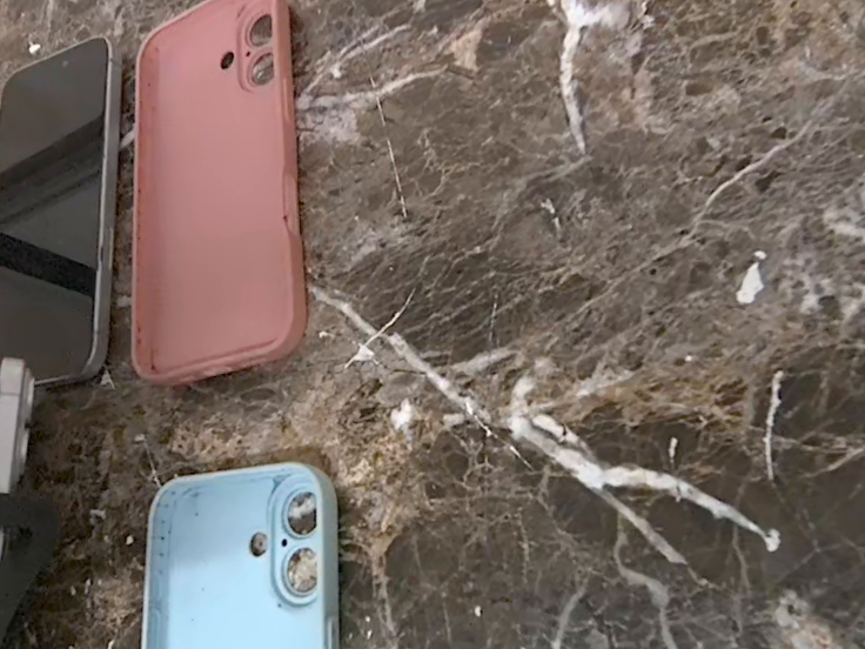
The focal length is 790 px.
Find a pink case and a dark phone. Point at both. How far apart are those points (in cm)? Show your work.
Pink case: at (213, 212), depth ≈ 31.2 cm
Dark phone: at (48, 255), depth ≈ 33.9 cm
Offset in the image plane ≈ 7.9 cm
Depth offset = 33.9 - 31.2 = 2.7 cm
Total distance = √(offset in the image plane² + depth offset²) = √(7.9² + 2.7²) = 8.3 cm
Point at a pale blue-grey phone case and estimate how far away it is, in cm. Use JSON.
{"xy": [236, 648], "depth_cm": 26.5}
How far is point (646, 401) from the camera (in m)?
0.230
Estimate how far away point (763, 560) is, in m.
0.209
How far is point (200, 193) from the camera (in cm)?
31.7
